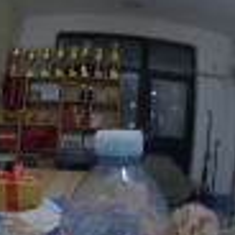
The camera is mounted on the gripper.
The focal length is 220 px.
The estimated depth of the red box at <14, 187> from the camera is 70 cm.
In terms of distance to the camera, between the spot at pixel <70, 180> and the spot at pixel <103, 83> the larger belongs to the spot at pixel <103, 83>.
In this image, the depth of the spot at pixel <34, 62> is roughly 344 cm.
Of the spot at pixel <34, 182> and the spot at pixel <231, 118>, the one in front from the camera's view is the spot at pixel <34, 182>.
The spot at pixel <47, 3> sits 319 cm from the camera.
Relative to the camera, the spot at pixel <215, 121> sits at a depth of 375 cm.
